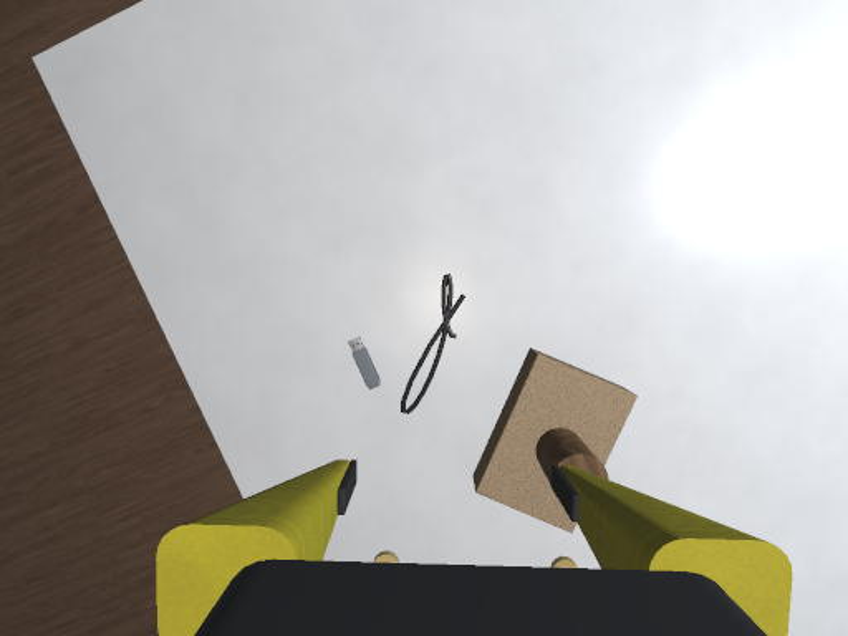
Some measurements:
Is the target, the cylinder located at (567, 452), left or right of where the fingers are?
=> right
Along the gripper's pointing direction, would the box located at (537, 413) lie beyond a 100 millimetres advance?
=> yes
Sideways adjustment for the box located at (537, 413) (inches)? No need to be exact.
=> right by 4 inches
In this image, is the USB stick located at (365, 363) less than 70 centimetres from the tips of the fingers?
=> yes
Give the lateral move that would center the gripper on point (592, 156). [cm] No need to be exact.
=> right by 15 centimetres
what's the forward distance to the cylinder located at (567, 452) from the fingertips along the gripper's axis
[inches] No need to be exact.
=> 8 inches
